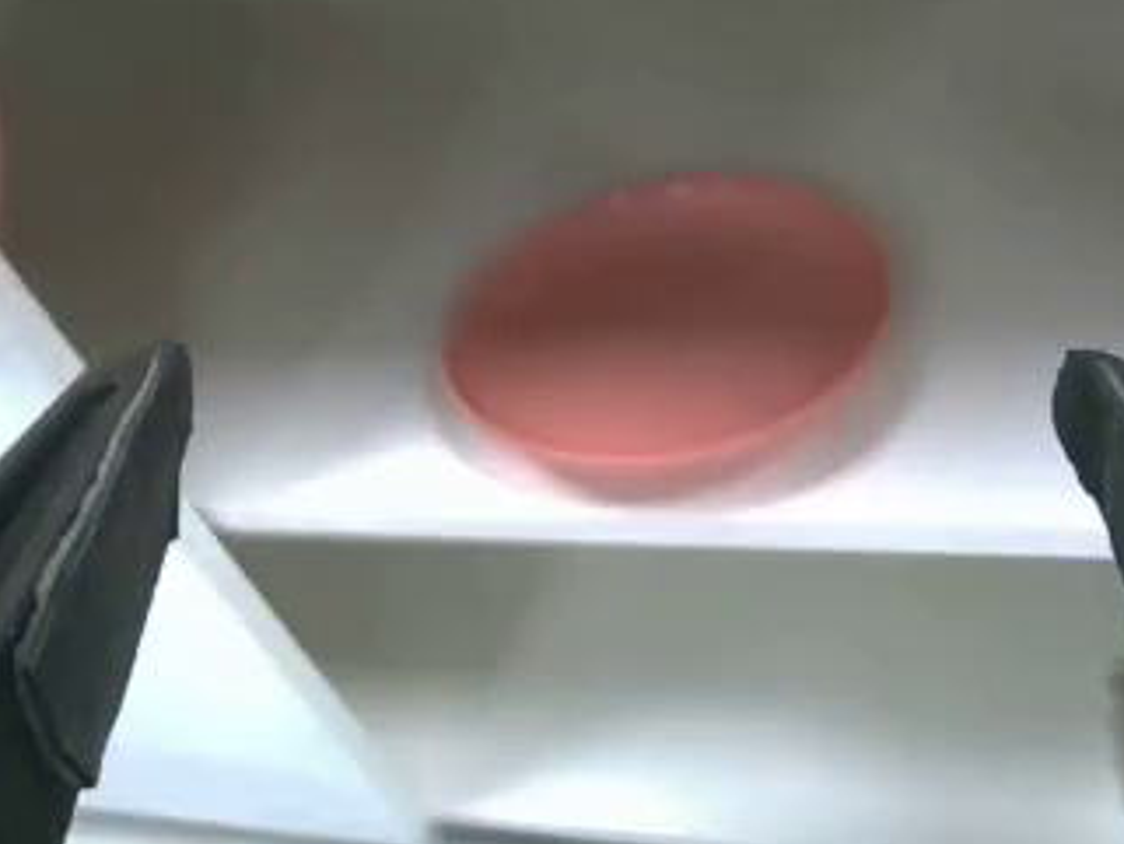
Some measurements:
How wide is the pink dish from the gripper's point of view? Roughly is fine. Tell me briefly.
About 7 inches across.
